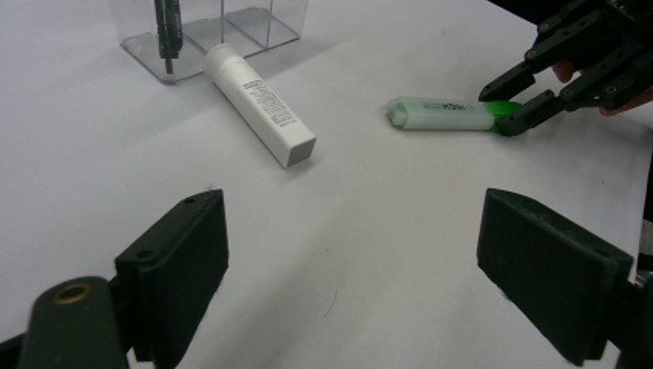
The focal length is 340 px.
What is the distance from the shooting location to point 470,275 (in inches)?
6.91

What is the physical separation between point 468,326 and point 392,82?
19.1cm

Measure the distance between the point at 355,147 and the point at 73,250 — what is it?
0.511 ft

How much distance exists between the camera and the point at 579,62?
257 mm

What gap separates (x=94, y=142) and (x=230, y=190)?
7.5 cm

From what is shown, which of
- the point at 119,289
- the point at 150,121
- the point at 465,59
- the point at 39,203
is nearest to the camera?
the point at 119,289

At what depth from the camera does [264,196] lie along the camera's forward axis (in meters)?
0.18

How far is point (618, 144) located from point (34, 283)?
41.5 centimetres

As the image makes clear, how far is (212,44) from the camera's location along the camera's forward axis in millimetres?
214

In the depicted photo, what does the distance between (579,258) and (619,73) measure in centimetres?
21.6

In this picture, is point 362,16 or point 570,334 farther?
point 362,16

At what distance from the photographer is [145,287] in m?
0.06

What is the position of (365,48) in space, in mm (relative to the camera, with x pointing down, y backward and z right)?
(-121, -299, 34)

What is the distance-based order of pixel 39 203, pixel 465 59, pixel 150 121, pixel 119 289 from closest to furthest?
pixel 119 289 < pixel 39 203 < pixel 150 121 < pixel 465 59

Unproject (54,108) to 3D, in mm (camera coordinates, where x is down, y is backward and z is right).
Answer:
(-41, -181, -148)

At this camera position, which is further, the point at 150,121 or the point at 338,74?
the point at 338,74

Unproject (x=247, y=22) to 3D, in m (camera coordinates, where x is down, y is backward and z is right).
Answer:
(-0.110, -0.226, -0.053)

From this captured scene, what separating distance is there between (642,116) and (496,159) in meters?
0.23

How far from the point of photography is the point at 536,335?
163 mm

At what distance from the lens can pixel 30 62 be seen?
0.652ft

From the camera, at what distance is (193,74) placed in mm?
220

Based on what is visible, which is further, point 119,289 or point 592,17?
point 592,17

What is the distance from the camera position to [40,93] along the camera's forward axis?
18.6 centimetres
